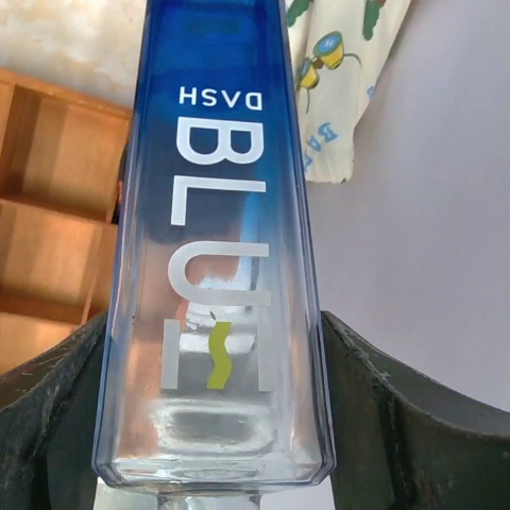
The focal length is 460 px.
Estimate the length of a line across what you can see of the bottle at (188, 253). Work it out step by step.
True size ~ 5.6 cm
Endpoints: (117, 253), (311, 253)
Size in the image = 311 - 117 = 194 px
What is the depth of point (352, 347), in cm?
10.9
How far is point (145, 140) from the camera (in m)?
0.149
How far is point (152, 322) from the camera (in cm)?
11.9
